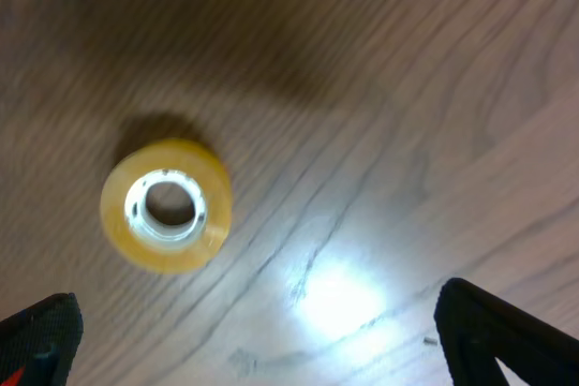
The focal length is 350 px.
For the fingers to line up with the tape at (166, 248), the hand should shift 3.4 cm left.
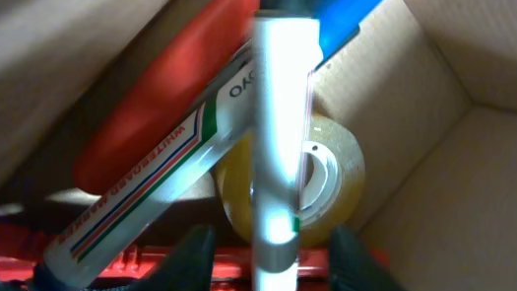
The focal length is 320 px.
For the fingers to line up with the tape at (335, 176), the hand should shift 2.7 cm right.
